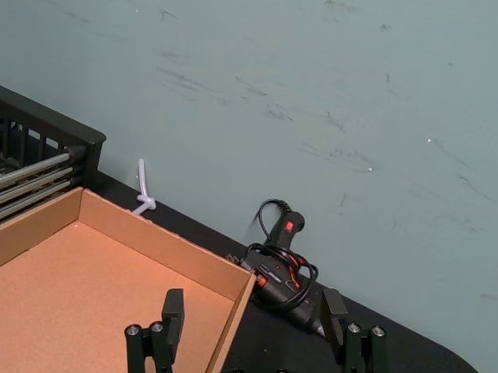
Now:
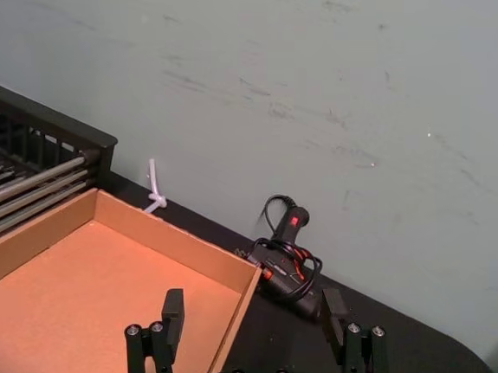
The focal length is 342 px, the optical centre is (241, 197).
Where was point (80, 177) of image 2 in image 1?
[64, 175]
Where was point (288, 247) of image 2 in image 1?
[283, 253]
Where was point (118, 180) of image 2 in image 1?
[105, 179]
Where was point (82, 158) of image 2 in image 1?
[67, 155]
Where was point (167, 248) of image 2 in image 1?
[156, 252]
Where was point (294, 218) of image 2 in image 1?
[289, 223]
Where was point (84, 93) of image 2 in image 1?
[71, 88]
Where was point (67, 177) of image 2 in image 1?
[50, 175]
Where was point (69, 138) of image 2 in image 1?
[54, 133]
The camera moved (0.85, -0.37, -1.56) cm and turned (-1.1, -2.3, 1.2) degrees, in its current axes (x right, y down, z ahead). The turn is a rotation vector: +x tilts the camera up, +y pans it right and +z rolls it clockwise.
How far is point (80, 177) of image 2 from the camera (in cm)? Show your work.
Match in image 1: (64, 175)
Lens distortion: small
Without the rotation = (64, 175) rotated by (1.1, 2.3, -1.2) degrees = (80, 172)
Disparity in y = 172 - 177 = -5 px, too small to triangulate
Depth by eye ≈ 34.3 cm
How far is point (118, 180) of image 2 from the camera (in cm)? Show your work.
Match in image 1: (105, 179)
Lens distortion: small
Without the rotation = (105, 179) rotated by (1.1, 2.3, -1.2) degrees = (120, 175)
Disparity in y = 175 - 180 = -5 px, too small to triangulate
Depth by eye ≈ 47.0 cm
